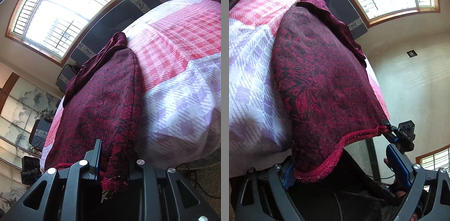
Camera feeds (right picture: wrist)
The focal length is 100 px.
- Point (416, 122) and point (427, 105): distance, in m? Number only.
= 0.359
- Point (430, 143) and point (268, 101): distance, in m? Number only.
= 1.908
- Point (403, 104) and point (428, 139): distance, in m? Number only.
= 0.731
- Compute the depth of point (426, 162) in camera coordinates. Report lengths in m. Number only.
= 1.153
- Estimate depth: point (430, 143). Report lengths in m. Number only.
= 1.130
